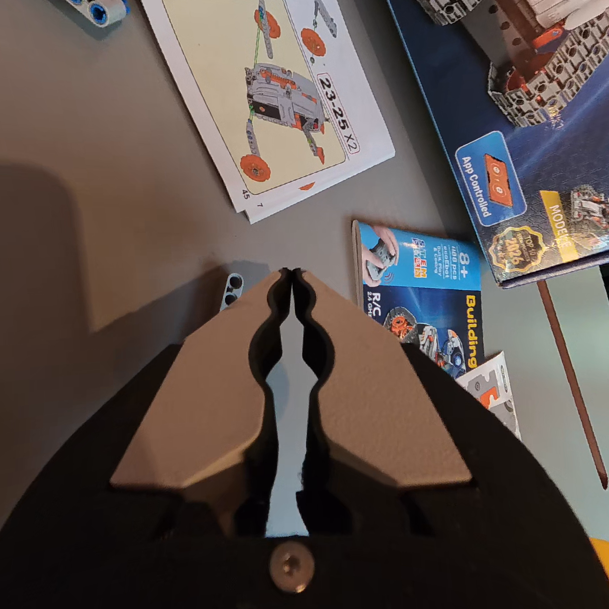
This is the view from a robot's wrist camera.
For point 84,417 versus point 368,73, the deeper object is point 368,73.
A string stretched from point 3,343 to point 84,417 would measure 3.4 cm.
Weighing point 3,343 against point 495,196 for camera distance, the nearer is point 3,343.
The camera sees point 254,586 at a depth of 4.8 cm.
Point 210,365 has a depth from the camera of 8.9 cm.
The estimated depth of point 536,351 from the camera is 33.7 cm.
